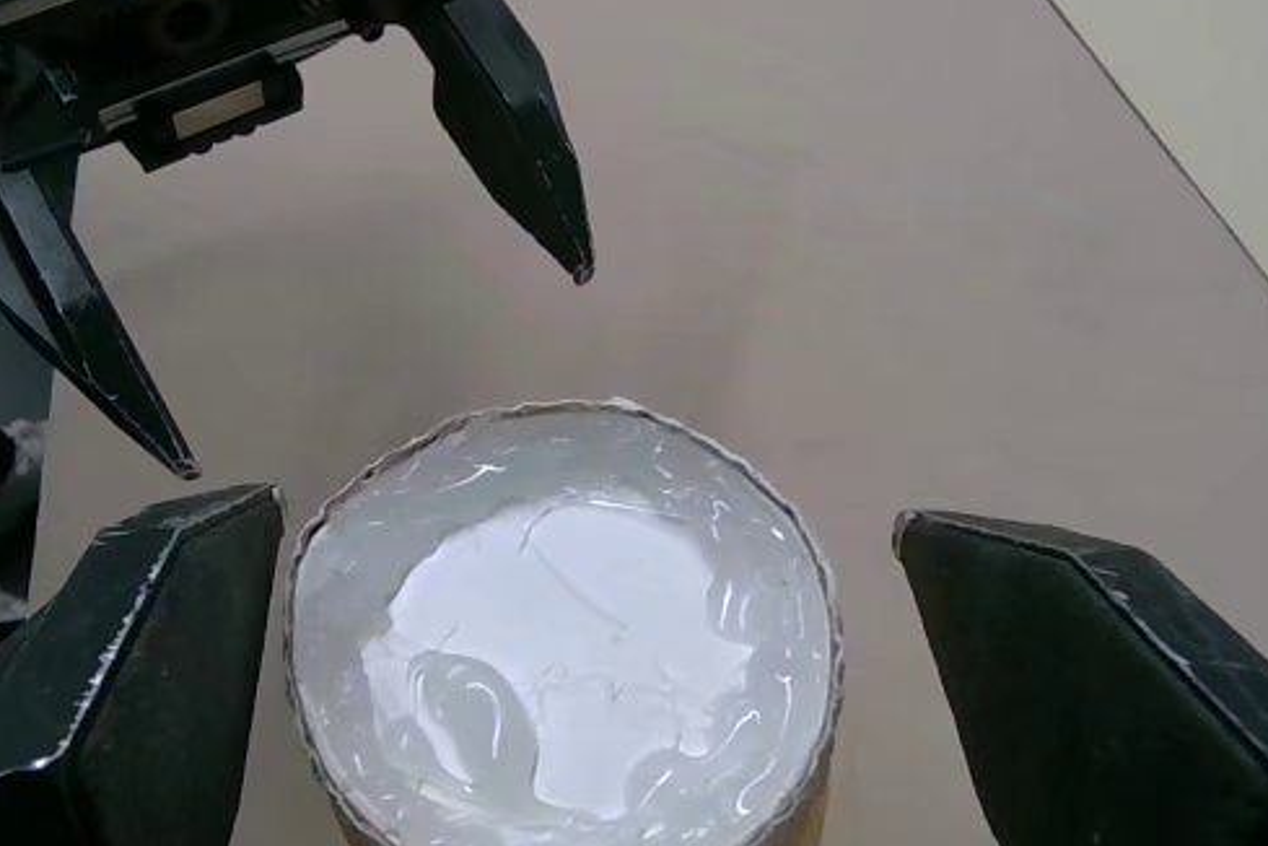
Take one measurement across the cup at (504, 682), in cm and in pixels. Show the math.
Actual size ≈ 5.9 cm
Edges: (289, 682), (841, 682)
Apparent size = 841 − 289 = 552 px
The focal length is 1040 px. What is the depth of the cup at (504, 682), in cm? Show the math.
Distance = focal length × actual size / apparent size = 1040 × 5.9 / 552 = 11.1 cm
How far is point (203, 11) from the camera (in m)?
0.182
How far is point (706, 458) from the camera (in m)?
0.127
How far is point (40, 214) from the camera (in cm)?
15.8
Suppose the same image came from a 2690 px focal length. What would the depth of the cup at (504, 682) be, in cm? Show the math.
Distance = focal length × actual size / apparent size = 2690 × 5.9 / 552 = 28.8 cm
